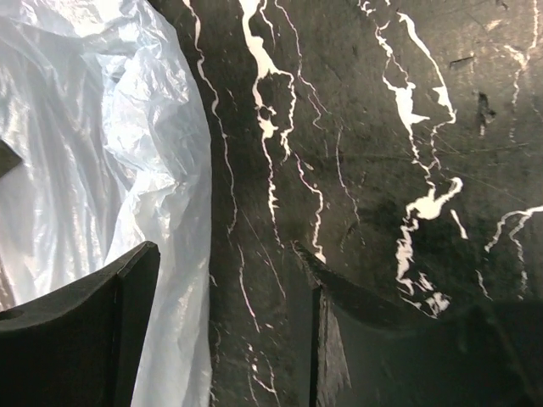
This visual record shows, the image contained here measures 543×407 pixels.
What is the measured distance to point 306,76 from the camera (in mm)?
165

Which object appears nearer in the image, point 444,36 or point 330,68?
point 444,36

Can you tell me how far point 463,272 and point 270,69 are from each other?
119 millimetres

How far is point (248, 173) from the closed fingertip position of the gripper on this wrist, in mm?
60

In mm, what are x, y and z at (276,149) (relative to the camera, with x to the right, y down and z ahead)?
(2, -26, 183)

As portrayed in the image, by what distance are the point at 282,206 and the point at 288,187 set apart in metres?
0.011

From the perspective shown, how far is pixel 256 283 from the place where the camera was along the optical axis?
210 millimetres

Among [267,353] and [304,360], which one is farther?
[267,353]

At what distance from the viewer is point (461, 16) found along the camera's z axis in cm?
12.9

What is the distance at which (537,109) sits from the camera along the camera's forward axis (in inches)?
4.85

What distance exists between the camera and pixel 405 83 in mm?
143

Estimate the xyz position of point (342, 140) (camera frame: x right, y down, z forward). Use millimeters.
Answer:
(30, -27, 162)

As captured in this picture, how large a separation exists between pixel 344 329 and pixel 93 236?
0.175 metres

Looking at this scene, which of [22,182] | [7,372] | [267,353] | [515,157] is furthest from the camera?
[267,353]

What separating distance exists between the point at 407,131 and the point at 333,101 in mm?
34

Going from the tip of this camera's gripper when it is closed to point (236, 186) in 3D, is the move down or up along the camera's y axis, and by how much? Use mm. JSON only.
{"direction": "up", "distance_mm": 28}

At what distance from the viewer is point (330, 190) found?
0.560ft

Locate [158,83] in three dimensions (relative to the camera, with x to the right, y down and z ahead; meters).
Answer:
(-0.051, -0.054, 0.161)

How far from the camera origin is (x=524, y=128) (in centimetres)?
12.6

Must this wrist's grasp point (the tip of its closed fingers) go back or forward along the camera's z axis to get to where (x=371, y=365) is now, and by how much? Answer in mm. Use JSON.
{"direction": "back", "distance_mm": 91}

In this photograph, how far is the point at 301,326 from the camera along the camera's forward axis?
4.24 inches

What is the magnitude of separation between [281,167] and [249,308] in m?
0.089

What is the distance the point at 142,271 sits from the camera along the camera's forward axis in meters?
0.121

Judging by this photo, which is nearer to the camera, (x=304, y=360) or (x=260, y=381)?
(x=304, y=360)

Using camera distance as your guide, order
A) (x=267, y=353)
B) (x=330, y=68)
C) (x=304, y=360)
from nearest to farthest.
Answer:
(x=304, y=360), (x=330, y=68), (x=267, y=353)

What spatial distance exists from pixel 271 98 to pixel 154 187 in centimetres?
7.0

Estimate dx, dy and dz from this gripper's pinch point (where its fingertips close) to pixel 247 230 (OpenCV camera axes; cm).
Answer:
(0.8, -0.4, 5.8)
